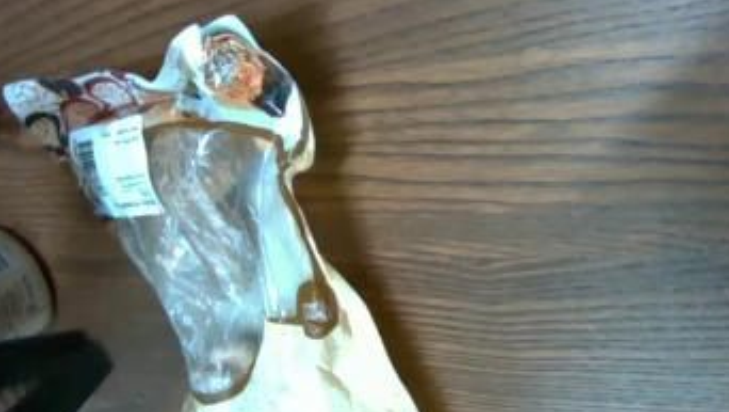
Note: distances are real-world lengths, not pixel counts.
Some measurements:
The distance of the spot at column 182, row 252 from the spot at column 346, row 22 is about 115 mm.
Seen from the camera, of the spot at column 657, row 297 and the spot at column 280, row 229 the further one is the spot at column 280, row 229.
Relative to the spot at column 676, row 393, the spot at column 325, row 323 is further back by 36 mm.
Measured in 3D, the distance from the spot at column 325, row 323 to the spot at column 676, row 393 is 133 mm.
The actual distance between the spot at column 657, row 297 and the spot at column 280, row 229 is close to 140 mm.
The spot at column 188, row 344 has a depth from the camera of 319 mm.
